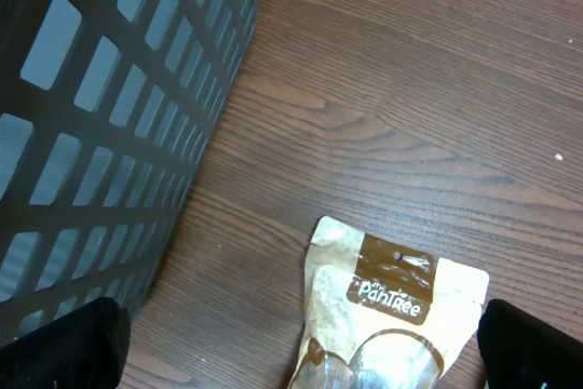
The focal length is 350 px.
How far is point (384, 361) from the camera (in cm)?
29.8
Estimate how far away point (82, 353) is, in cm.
7.5
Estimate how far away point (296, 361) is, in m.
0.318
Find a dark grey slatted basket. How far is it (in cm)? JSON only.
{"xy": [87, 81], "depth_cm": 12.2}
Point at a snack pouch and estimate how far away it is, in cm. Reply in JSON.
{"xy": [394, 298], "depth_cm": 30.0}
